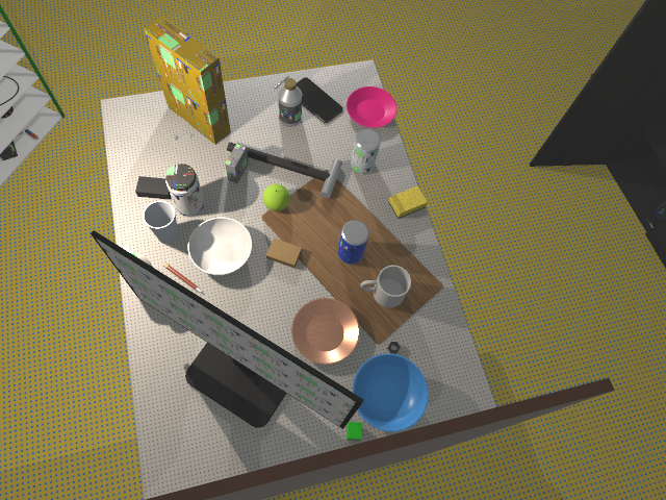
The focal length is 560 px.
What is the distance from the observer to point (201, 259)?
1.385 meters

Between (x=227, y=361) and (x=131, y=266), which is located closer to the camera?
(x=131, y=266)

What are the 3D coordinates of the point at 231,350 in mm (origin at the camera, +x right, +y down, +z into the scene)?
(-197, 195, 1088)

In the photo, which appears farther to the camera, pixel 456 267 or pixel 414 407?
pixel 456 267

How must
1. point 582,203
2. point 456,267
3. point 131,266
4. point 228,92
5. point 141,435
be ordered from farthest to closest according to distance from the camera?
point 582,203
point 456,267
point 228,92
point 141,435
point 131,266

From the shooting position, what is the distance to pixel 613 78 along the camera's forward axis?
2.130 meters

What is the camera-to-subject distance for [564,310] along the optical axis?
7.839 feet

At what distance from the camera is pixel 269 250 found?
55.04 inches

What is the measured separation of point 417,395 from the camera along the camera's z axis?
1275mm

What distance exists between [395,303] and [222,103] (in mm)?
669

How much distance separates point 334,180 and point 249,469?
2.424 ft

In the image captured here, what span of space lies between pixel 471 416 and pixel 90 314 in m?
1.832

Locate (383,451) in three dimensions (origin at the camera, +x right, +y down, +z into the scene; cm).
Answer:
(7.2, 28.9, 80.6)

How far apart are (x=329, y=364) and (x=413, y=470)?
1.018 meters

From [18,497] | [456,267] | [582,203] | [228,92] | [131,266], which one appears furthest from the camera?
[582,203]

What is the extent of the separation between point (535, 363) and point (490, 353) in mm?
186

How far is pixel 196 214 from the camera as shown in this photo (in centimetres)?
143.9

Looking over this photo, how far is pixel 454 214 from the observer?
2.545 meters

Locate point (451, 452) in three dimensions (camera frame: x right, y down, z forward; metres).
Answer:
(0.447, 0.765, 2.121)

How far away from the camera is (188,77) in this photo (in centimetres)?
134.0

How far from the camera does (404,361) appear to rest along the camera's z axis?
4.211 ft

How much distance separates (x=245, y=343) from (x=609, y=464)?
1821 millimetres
